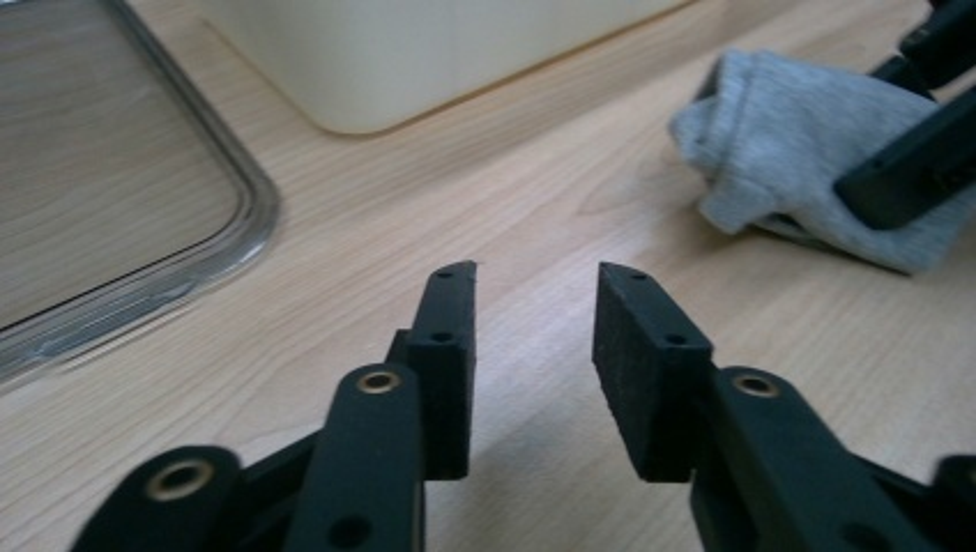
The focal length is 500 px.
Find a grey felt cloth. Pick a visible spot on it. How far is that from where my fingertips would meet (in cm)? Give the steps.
Where the fingertips would meet: pixel (533, 305), depth ≈ 11.2 cm
Grey felt cloth: pixel (788, 120), depth ≈ 14.2 cm
Forward = object depth - fingertip depth = 14.2 - 11.2 = 3.0 cm
Right of the fingertips ≈ 7.6 cm
Down from the fingertips ≈ -5.1 cm
Straight-line distance = √(forward² + right² + down²) = √(3.0² + 7.6² + (-5.1)²) = 9.6 cm
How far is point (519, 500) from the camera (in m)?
0.112
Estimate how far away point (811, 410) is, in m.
0.063
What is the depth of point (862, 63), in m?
0.240
